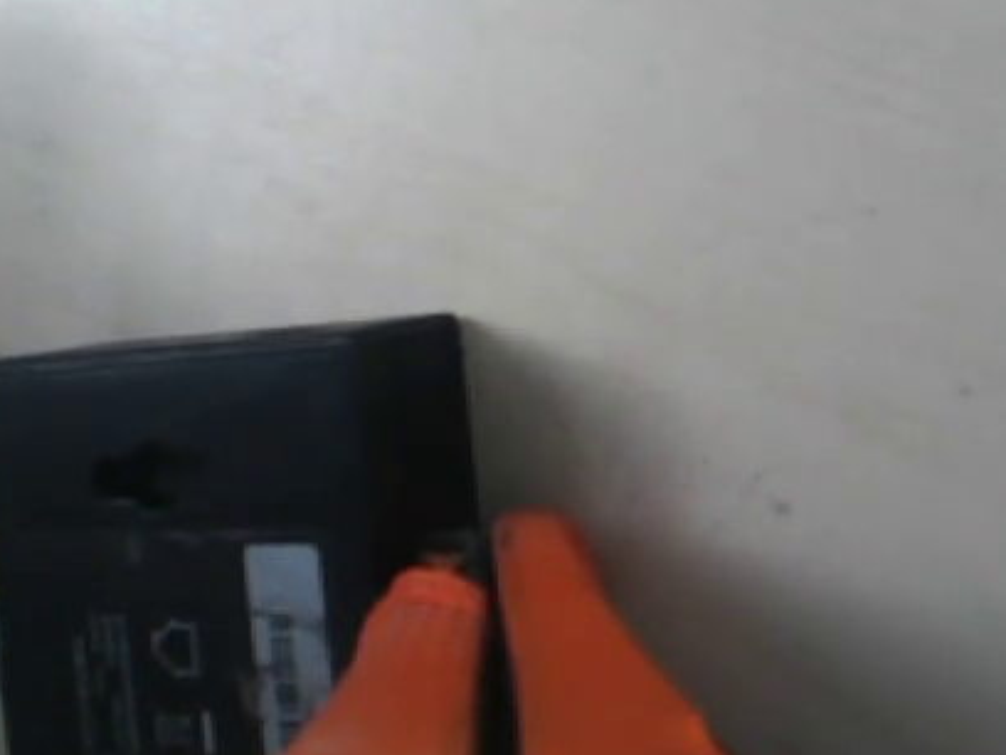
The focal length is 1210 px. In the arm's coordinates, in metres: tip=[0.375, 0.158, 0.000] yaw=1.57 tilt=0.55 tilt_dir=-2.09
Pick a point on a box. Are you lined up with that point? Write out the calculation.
Box: at (191, 571)
Going straight down, the gripper lands at: (592, 564)
Gap right in the image ≈ -0.024 m
Gap up in the image ≈ 0.007 m
Image right, in the arm's axes = (cos(yaw), sin(yaw)) = (cos(1.57), sin(1.57)) = (0.001, 1.000)
Image up, in the arm's axes = (-sin(yaw), cos(yaw)) = (-1.000, 0.001)
Move = gap right * image right + gap up * image up = -0.024 * (0.001, 1.000) + 0.007 * (-1.000, 0.001) = (-0.007, -0.024) m
Target = tip + move = (0.375, 0.158) + (-0.007, -0.024) = (0.368, 0.134) m
Distance to move = sqrt((-0.007)^2 + (-0.024)^2) = 0.025 m
Lined up (within 0.02 m)? 0.025 >= 0.02, so no
